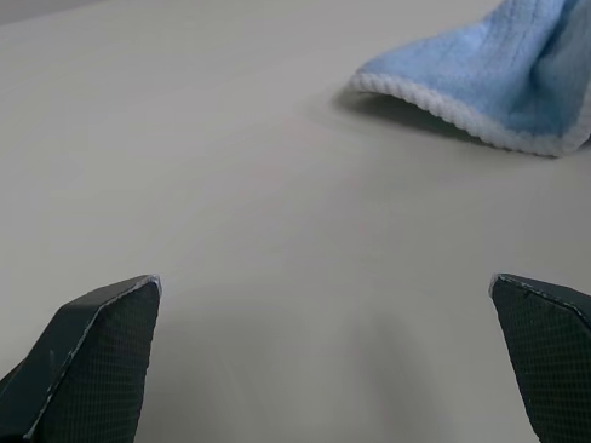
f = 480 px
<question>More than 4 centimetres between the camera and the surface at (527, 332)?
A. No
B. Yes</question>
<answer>B</answer>
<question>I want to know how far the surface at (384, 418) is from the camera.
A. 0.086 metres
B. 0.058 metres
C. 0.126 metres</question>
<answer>C</answer>
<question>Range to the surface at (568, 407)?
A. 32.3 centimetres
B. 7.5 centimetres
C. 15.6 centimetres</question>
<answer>B</answer>
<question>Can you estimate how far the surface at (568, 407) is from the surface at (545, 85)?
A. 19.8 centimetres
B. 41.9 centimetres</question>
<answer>A</answer>
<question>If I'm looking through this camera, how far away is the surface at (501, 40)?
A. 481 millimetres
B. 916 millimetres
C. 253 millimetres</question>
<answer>C</answer>
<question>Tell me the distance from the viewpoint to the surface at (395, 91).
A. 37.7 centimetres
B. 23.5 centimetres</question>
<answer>B</answer>
